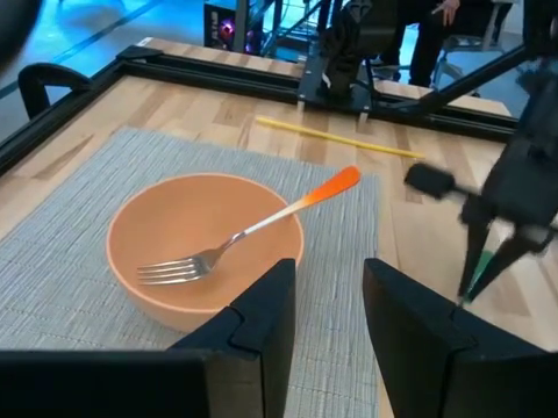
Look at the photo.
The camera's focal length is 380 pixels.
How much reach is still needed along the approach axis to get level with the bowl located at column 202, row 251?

8.0 in

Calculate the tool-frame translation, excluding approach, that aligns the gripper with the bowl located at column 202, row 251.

3.7 in left; 3.5 in down

